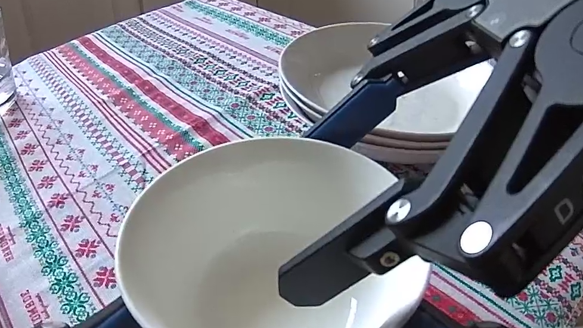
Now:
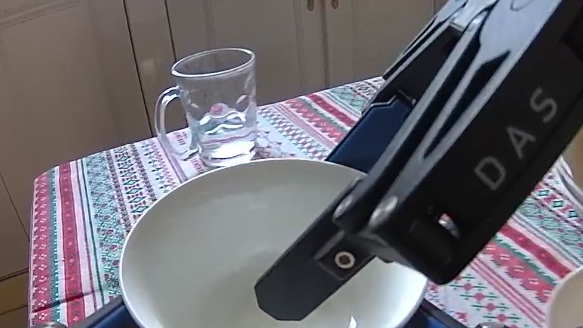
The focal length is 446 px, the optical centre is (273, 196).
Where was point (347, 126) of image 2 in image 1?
[104, 64]
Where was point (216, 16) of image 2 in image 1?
out of view
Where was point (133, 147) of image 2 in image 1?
out of view
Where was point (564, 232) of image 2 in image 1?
hidden
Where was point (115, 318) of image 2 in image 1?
on the gripper
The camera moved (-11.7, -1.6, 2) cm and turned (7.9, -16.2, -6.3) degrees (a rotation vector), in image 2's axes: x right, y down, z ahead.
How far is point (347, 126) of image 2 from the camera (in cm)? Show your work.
Match in image 1: (104, 64)
Lens distortion: too large to triangulate
Depth ≈ 47.9 cm
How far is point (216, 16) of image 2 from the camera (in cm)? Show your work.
Match in image 1: out of view, so can't triangulate
Depth ≈ 92.5 cm
